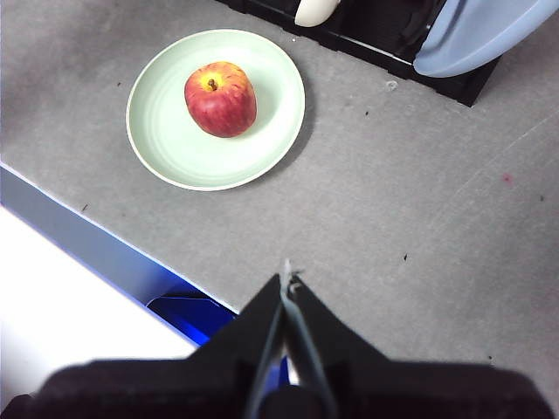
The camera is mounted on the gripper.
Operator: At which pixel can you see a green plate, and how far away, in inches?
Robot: <175, 148>, 17 inches
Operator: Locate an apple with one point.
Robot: <220, 99>
